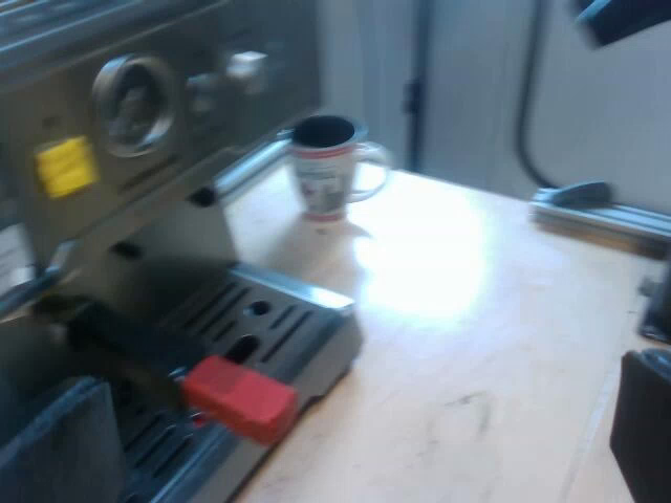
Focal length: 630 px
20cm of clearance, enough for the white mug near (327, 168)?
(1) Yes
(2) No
(1)
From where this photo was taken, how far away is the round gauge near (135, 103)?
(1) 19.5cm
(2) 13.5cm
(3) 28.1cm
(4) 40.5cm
(3)
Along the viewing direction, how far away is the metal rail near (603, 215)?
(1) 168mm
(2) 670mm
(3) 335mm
(2)
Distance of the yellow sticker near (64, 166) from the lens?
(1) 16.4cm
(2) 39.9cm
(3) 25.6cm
(3)
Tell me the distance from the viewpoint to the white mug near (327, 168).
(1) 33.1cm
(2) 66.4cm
(2)
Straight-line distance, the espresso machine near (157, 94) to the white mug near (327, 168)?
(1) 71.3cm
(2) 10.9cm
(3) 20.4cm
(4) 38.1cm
(4)
